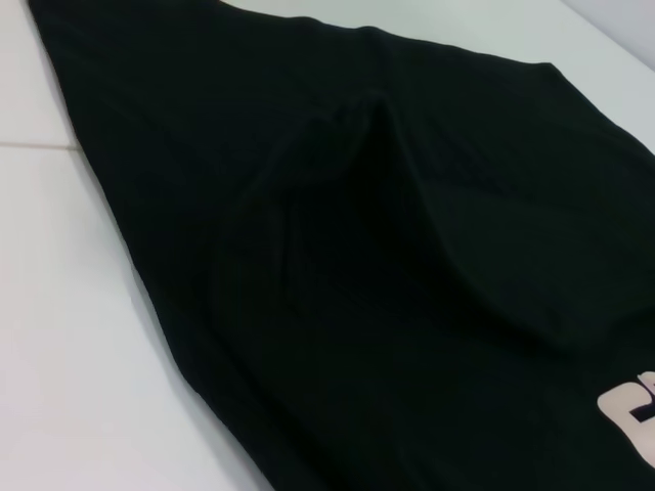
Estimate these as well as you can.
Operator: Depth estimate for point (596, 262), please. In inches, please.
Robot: Approx. 15.5 in.
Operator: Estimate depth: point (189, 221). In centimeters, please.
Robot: Approx. 27.6 cm.
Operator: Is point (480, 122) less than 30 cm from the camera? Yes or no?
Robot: No.
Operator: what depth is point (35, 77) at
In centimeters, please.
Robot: Approx. 31.4 cm.
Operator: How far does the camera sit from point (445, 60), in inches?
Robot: Approx. 21.9 in.
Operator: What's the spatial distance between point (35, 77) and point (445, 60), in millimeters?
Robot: Approx. 359 mm.
